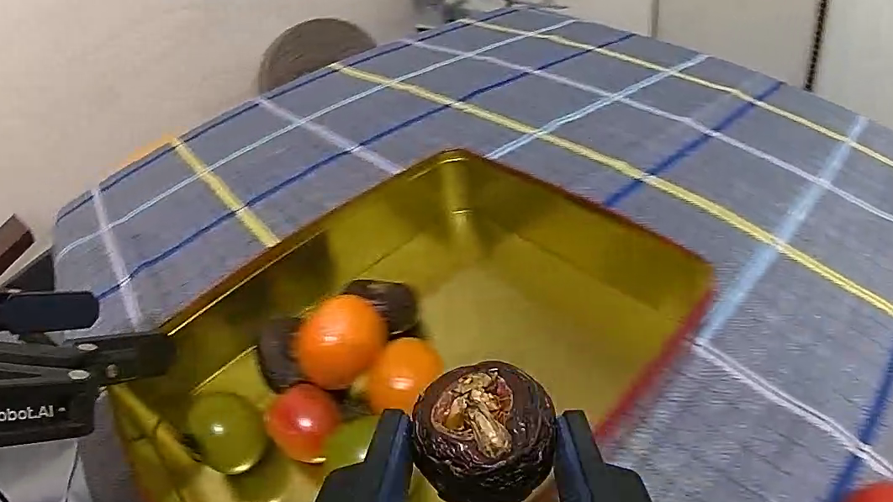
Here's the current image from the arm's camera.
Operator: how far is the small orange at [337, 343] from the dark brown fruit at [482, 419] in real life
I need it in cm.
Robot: 10.9 centimeters.
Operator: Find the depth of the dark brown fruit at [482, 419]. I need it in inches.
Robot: 4.2 inches.
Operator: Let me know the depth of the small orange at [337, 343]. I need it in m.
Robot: 0.199 meters.
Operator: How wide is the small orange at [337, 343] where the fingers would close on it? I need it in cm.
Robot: 4.0 centimeters.
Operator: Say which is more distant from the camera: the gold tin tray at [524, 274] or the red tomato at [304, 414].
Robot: The gold tin tray.
